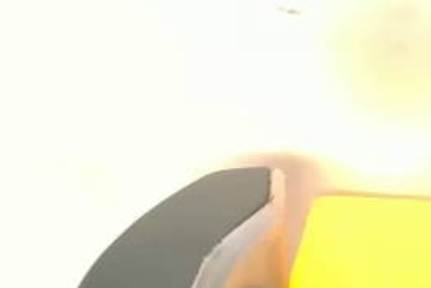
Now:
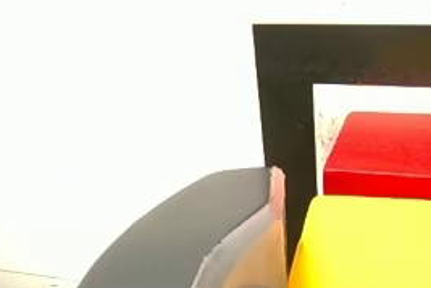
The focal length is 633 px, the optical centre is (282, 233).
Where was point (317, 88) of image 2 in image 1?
out of view
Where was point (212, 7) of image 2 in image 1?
out of view
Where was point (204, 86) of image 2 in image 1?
out of view
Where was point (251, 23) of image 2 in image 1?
out of view
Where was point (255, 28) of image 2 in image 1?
out of view
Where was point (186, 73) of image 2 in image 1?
out of view
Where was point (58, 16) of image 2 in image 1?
out of view
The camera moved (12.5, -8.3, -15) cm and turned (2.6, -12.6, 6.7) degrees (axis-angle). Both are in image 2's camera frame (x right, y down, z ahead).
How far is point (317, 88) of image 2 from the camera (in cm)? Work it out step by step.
Same point in image 1: out of view, so can't triangulate
Depth ≈ 19.7 cm
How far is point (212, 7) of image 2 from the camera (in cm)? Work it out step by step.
Same point in image 1: out of view, so can't triangulate
Depth ≈ 19.2 cm
